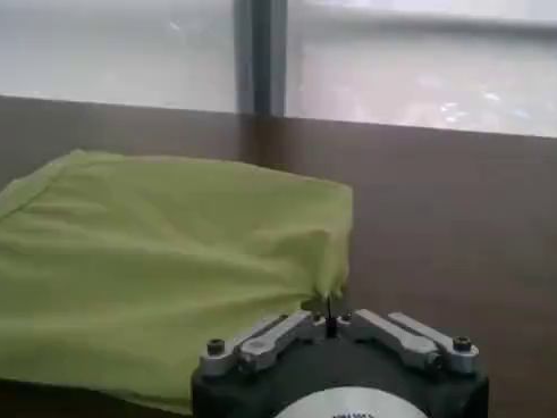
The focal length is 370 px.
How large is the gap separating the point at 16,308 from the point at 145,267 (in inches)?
2.46

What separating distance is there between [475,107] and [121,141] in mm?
644

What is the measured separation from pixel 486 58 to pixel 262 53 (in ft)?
1.41

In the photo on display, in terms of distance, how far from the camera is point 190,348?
7.11 inches

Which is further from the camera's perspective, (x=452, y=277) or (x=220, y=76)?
(x=220, y=76)

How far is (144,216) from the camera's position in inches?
10.28

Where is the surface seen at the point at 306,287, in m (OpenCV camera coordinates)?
(0.017, 0.047, 0.218)

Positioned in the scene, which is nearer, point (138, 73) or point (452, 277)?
point (452, 277)

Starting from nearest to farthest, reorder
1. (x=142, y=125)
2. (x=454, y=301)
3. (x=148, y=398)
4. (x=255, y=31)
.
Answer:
1. (x=148, y=398)
2. (x=454, y=301)
3. (x=142, y=125)
4. (x=255, y=31)

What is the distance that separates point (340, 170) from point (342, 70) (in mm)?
408

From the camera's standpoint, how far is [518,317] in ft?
0.69

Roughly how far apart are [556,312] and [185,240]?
0.24 m

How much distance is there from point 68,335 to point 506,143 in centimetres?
55.4

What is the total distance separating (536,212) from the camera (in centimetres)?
32.7

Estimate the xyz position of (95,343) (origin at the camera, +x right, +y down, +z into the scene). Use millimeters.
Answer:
(-84, 62, 176)

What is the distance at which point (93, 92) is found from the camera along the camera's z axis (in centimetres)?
82.2

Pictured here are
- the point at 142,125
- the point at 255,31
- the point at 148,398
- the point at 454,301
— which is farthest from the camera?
the point at 255,31

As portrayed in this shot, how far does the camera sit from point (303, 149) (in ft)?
1.51

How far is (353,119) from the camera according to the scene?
2.530 feet

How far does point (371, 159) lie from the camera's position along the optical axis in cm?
43.6

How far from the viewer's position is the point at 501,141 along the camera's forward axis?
512 millimetres

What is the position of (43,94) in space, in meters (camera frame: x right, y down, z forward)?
(-0.506, -0.247, 0.842)

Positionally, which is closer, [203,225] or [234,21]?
[203,225]
